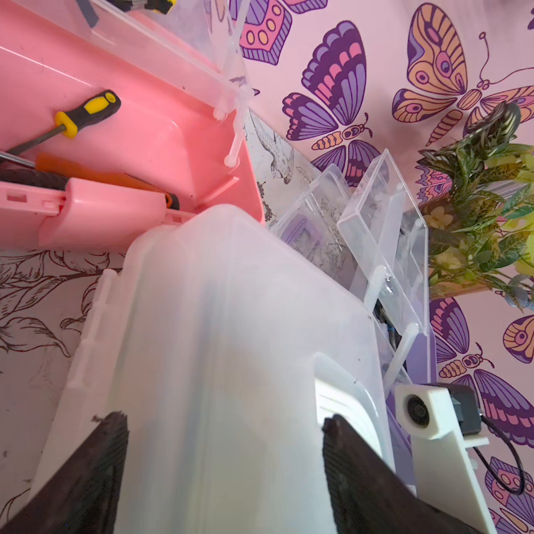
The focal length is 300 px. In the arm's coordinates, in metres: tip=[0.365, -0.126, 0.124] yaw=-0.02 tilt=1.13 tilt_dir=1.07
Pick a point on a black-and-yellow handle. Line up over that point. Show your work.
Black-and-yellow handle: pixel (87, 108)
Spot straight below the gripper: (84, 427)
Offset right in the picture ≈ -0.043 m
Offset up in the picture ≈ 0.200 m
Picture right, in the arm's axes = (cos(yaw), sin(yaw)) = (cos(-0.02), sin(-0.02)) = (1.000, -0.020)
Picture up, in the arm's axes = (-sin(yaw), cos(yaw)) = (0.020, 1.000)
Move = offset right × picture right + offset up × picture up = -0.043 × (1.000, -0.020) + 0.200 × (0.020, 1.000) = (-0.039, 0.201) m
Goal = tip + move = (0.365, -0.126) + (-0.039, 0.201) = (0.326, 0.075) m
Length of the move = √((-0.039)² + 0.201²) = 0.205 m
Lined up before moving (within 0.02 m)? 0.205 ≥ 0.02, so no
